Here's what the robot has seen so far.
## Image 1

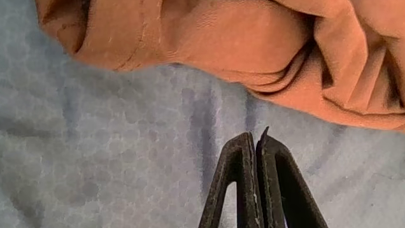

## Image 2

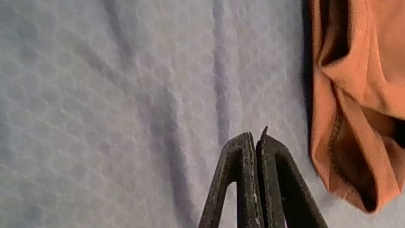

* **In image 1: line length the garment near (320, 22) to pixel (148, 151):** 0.099 m
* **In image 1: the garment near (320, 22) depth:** 0.196 m
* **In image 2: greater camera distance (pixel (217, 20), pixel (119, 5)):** Pixel (217, 20)
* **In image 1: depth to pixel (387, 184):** 0.366 m
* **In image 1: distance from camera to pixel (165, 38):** 0.151 m
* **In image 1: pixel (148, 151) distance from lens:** 0.192 m
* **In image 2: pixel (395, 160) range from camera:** 0.263 m
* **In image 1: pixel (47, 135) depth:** 0.159 m
